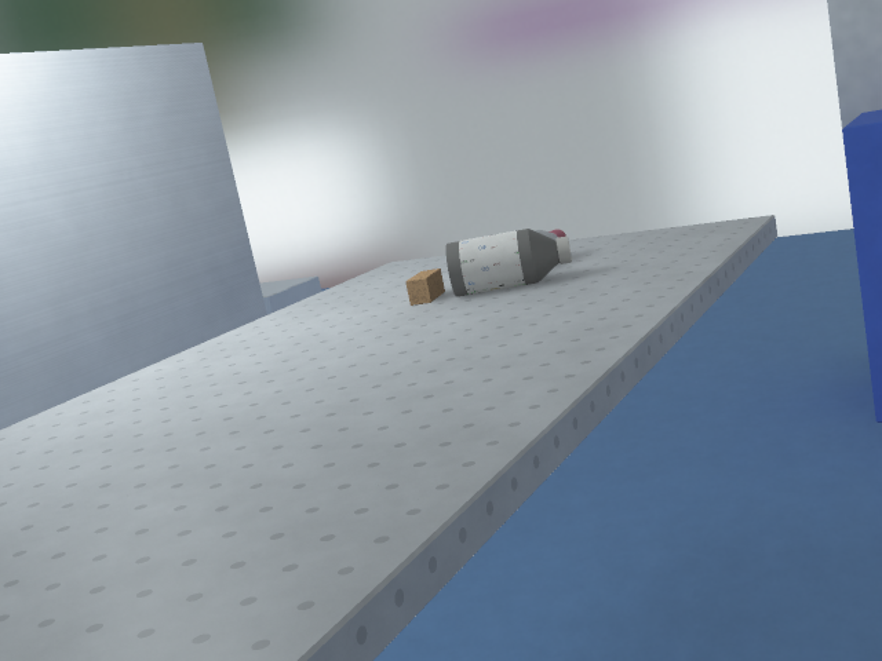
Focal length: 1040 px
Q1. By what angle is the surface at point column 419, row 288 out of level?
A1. about 89°

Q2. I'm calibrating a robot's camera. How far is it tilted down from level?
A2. about 12°

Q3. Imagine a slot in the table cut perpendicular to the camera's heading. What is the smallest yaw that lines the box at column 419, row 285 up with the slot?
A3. about 73°

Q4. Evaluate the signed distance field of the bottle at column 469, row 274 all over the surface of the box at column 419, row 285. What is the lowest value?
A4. about 0.8 inches

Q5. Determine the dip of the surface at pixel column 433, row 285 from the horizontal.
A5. about 89°

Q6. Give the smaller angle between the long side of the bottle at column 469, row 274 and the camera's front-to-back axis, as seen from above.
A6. about 81°

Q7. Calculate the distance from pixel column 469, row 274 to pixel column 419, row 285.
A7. about 2.5 inches

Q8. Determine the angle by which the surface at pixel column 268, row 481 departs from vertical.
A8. about 90°

